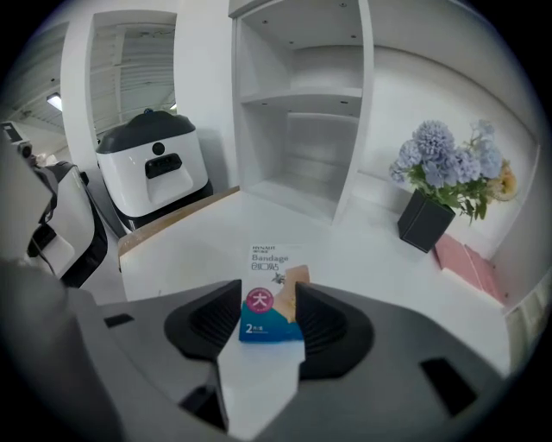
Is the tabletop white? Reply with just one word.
Yes
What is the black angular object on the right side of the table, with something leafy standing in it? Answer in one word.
Vase
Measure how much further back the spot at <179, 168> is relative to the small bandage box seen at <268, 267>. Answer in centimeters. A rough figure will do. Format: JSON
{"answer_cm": 33}
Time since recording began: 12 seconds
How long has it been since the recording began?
It has been 12 seconds since the recording began.
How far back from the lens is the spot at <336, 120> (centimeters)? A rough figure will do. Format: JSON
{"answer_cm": 33}
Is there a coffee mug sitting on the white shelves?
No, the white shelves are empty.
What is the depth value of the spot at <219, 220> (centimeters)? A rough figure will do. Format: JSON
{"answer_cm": 28}
